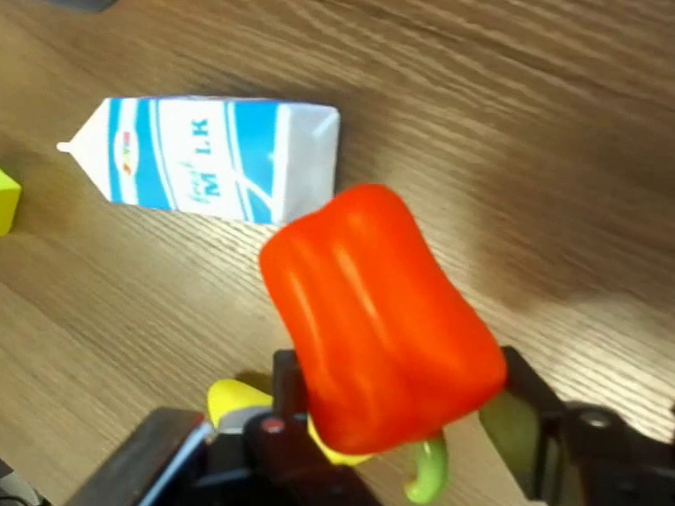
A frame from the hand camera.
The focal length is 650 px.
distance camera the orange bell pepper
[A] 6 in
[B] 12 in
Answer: [A]
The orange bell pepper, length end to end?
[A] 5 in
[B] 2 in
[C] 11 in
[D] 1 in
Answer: [B]
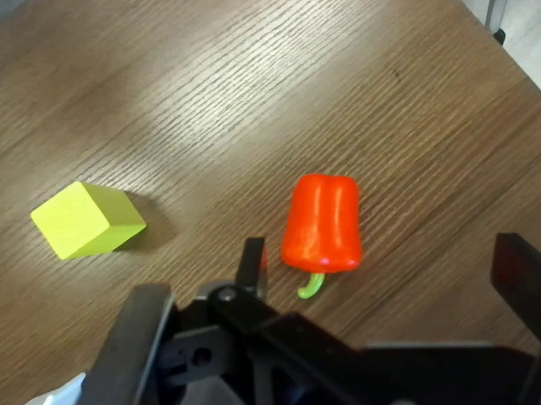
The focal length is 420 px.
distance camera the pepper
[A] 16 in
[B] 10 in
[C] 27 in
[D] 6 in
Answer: [B]
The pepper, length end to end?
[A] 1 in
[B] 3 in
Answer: [B]
